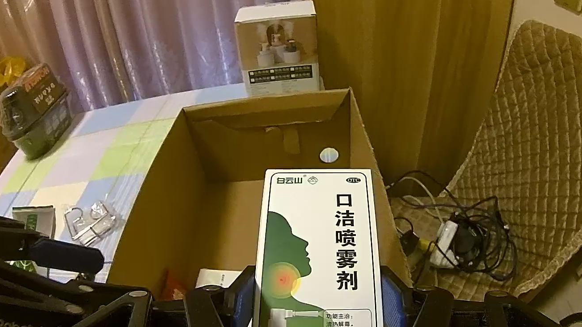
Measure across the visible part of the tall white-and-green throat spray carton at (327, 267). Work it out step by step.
True span: about 5.0 cm
Opposite edges: (255, 267), (380, 267)
Span in the image = 380 - 255 = 125 px
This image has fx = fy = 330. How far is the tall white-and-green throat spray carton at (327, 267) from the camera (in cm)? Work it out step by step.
Distance = focal length * true span / span in the image = 330 * 5.0 / 125 = 13.2 cm
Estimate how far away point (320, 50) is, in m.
0.678
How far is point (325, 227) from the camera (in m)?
0.141
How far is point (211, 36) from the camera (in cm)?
140.3
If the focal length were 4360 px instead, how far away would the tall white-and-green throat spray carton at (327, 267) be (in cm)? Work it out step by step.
Distance = focal length * true span / span in the image = 4360 * 5.0 / 125 = 174.4 cm
